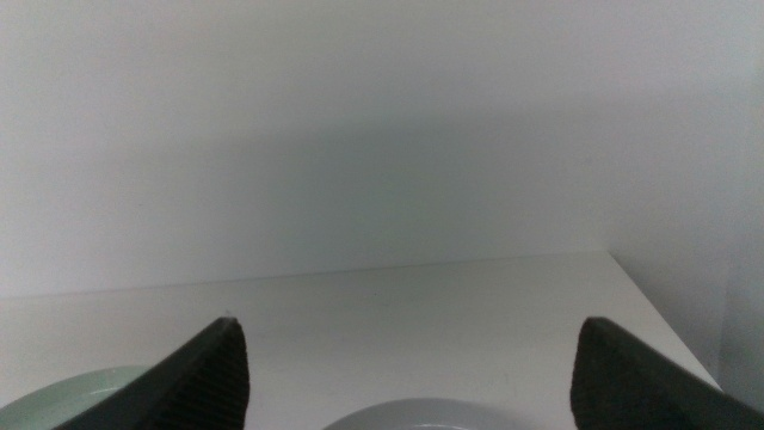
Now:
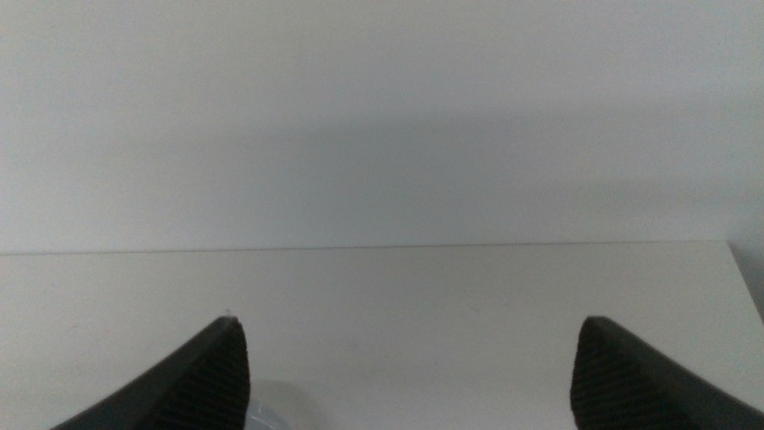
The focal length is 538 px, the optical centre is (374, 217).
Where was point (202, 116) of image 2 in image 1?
[130, 128]
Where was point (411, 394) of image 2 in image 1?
[306, 361]
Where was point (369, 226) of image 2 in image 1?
[279, 246]
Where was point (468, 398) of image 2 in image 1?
[363, 358]
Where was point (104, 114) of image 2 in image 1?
[38, 127]
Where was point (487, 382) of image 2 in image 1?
[383, 347]
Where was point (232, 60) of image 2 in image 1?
[163, 73]
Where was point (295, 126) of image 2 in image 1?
[214, 136]
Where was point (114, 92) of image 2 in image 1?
[52, 105]
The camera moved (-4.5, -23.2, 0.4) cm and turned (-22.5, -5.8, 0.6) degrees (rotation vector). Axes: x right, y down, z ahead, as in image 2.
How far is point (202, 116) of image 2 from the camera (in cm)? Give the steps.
Same point in image 1: (130, 128)
Lens distortion: small
Corrected for the turn = (130, 128) rotated by (22.5, 5.8, -0.6) degrees = (159, -105)
Disparity in y = -105 - 116 = -221 px
Pixels from centre = -105 - 217 = -322 px
Depth = (focal length * move down - pixels from centre * move ahead) / disparity = (538 * (-23.2) - (-322) * 0.4) / (-221) = (-12481.6 - (-128.8)) / (-221) = -12352.8 / (-221) = 55.9 cm
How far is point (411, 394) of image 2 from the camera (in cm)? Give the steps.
Same point in image 1: (306, 361)
Lens distortion: small
Corrected for the turn = (306, 361) rotated by (22.5, 5.8, -0.6) degrees = (363, 146)
Disparity in y = 146 - 394 = -248 px
Pixels from centre = 146 - 217 = -71 px
Depth = (focal length * move down - pixels from centre * move ahead) / disparity = (538 * (-23.2) - (-71) * 0.4) / (-248) = (-12481.6 - (-28.4)) / (-248) = -12453.2 / (-248) = 50.2 cm
